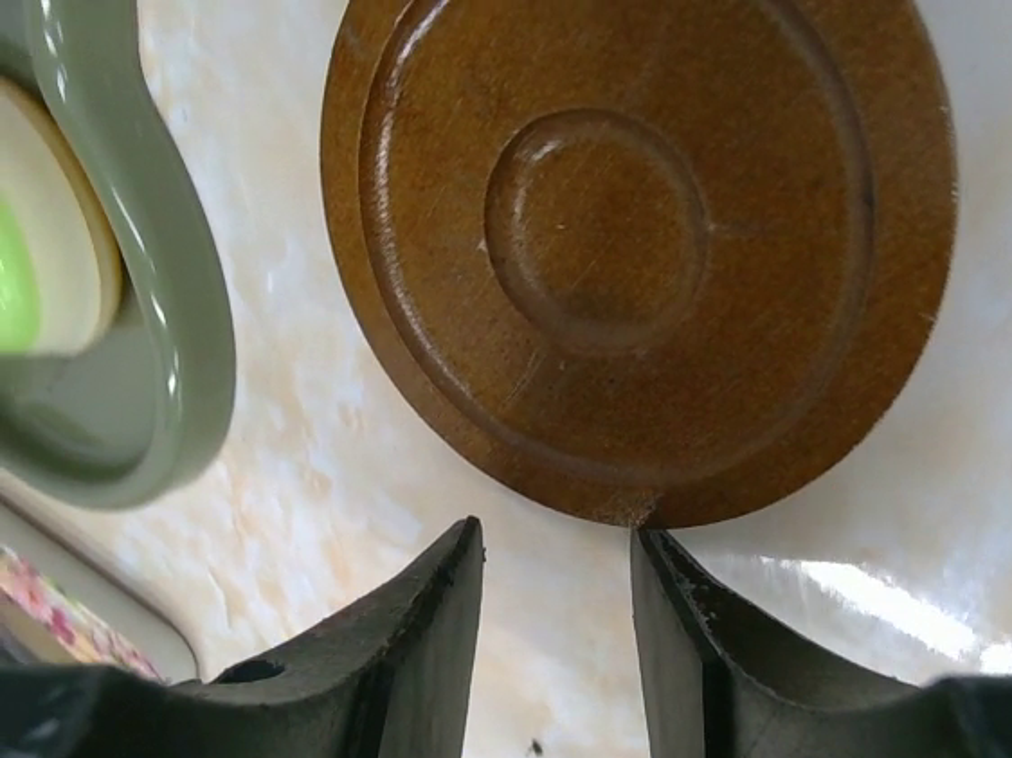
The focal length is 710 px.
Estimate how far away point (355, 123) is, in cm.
12.5
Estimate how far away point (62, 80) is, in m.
0.146
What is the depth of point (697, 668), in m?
0.077
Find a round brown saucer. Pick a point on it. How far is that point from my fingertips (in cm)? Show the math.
Where the fingertips would meet: pixel (558, 534), depth ≈ 14.9 cm
Round brown saucer: pixel (641, 233), depth ≈ 11.7 cm
Forward = object depth − fingertip depth = 11.7 − 14.9 = -3.2 cm
Right of the fingertips ≈ 1.5 cm
Down from the fingertips ≈ -5.4 cm
Straight-line distance = √(forward² + right² + down²) = √((-3.2)² + 1.5² + (-5.4)²) = 6.5 cm
